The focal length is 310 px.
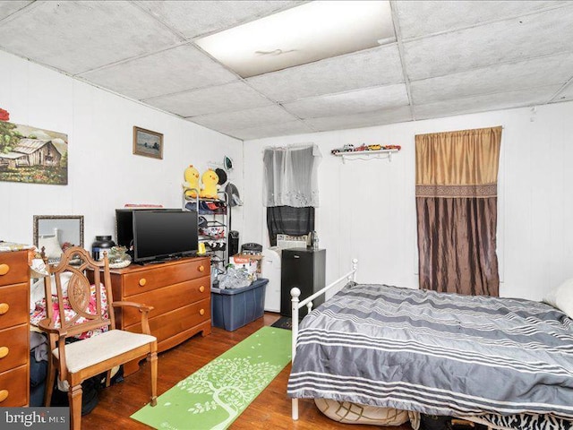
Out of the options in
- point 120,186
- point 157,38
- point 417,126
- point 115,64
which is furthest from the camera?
point 417,126

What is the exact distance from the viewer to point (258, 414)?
2051 mm

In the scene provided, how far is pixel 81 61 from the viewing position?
2311mm

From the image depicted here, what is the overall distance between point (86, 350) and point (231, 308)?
1.74m

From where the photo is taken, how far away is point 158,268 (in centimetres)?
280

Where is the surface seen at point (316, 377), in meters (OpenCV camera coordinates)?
(0.18, 0.99, 1.86)

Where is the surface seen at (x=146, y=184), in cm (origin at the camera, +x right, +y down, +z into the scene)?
(-151, -32, 329)

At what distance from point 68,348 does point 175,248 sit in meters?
1.32

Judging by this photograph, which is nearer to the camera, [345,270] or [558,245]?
[558,245]

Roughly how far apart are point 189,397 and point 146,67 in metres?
2.52

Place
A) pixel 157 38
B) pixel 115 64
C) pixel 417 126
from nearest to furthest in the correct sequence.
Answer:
pixel 157 38 < pixel 115 64 < pixel 417 126

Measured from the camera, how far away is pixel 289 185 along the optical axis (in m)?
4.40

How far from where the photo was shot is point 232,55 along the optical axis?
2.23 metres

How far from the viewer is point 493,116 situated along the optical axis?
3400 millimetres

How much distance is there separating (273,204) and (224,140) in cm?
117

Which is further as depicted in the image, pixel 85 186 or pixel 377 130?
pixel 377 130

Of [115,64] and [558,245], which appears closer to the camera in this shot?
[115,64]

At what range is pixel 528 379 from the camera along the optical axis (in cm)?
151

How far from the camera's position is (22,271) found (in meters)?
1.69

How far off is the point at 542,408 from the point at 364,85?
251 cm

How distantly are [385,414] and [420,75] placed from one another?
2.53m

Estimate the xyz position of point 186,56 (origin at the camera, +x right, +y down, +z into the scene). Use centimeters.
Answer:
(-73, -116, 225)

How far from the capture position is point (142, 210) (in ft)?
9.56
